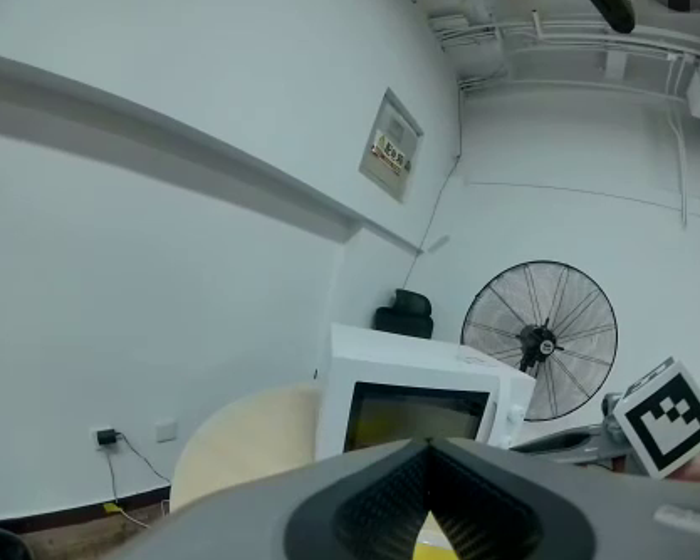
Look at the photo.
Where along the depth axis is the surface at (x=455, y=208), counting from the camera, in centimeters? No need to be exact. approx. 182 cm
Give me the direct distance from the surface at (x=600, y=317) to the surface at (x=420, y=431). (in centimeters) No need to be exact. approx. 107 cm
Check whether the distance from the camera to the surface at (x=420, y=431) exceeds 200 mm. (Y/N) Y
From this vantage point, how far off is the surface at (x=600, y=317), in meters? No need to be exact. approx. 0.78 m
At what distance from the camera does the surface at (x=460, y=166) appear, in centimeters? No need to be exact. approx. 186 cm
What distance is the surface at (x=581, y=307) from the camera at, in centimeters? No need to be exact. approx. 84 cm
